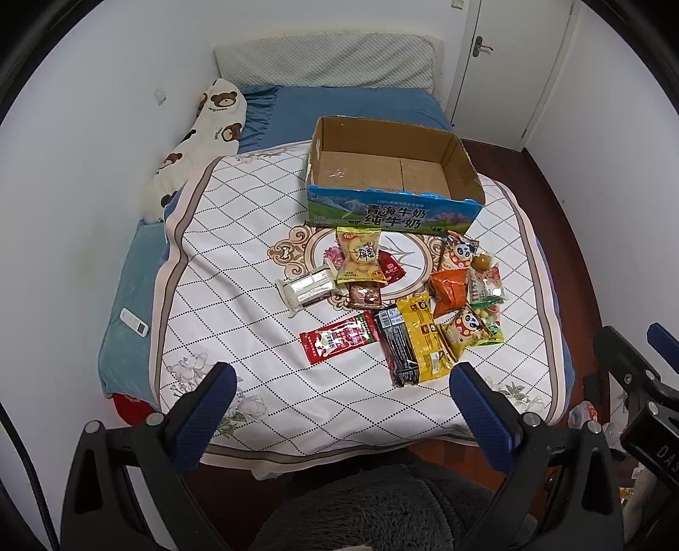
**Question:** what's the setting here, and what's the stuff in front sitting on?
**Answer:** It's a small room with white walls, and the stuff is on a white patterned cloth with a brown border.

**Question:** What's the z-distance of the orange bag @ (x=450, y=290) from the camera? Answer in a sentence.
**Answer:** I'd say 426 millimetres.

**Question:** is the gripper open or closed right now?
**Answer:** looks open

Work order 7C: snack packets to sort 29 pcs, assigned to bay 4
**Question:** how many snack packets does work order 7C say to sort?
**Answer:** Work order 7C says to sort 29 pcs.

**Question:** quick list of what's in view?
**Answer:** An open cardboard box, a bunch of packaged snacks, a white remote, a bear-print pillow, a bed and a door.

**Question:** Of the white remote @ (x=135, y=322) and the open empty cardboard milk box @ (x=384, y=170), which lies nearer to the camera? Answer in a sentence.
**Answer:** The open empty cardboard milk box is in front.

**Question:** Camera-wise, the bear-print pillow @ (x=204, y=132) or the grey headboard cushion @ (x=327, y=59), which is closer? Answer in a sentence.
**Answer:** Pretty sure it's the bear-print pillow.

